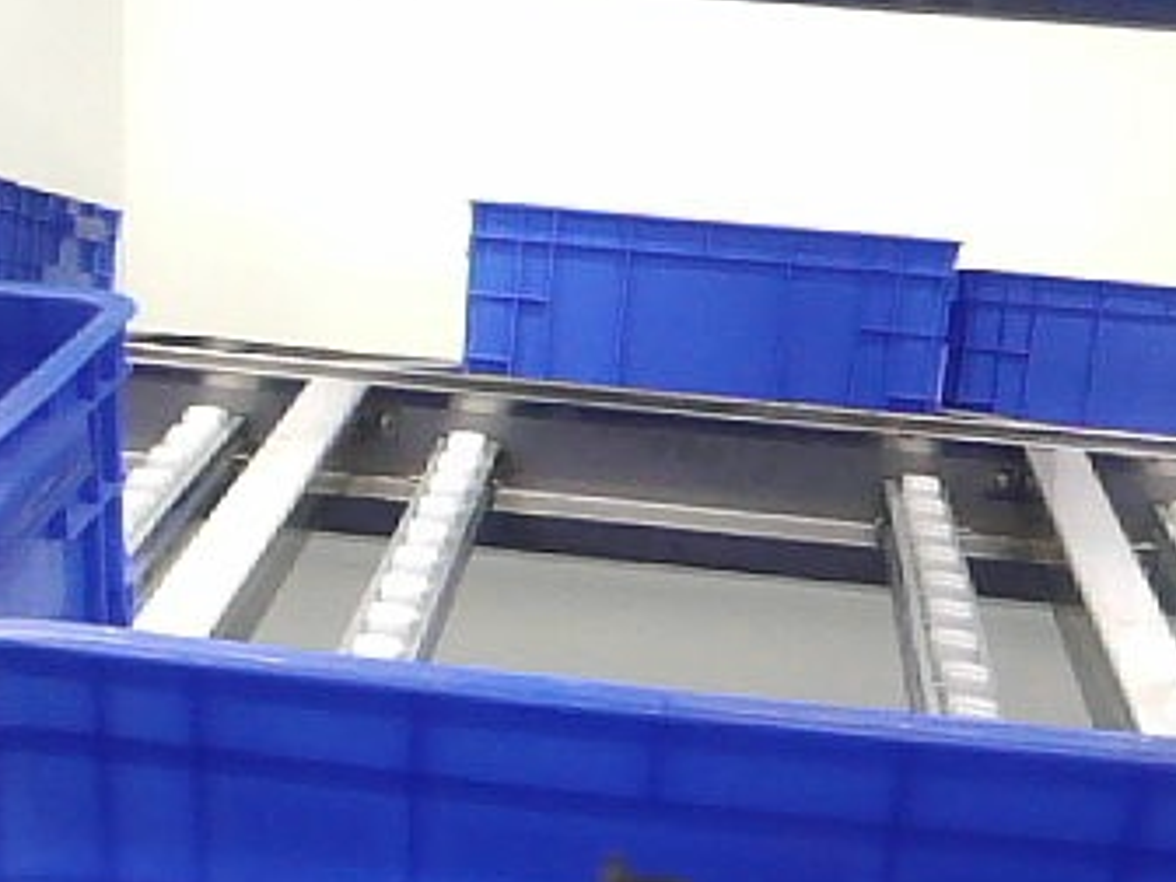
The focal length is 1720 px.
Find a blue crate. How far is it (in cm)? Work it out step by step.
Location: (593, 299)
Edges: (471, 288), (946, 327)
Size in pixels = sqrt((946 - 471)^2 + (327 - 288)^2) = 477 px
Actual size ≈ 42.6 cm
Depth = focal length * actual size / size in pixels = 1720 * 42.6 / 477 = 153.6 cm
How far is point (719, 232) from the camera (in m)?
1.537
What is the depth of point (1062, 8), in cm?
207.9
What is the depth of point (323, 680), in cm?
49.2
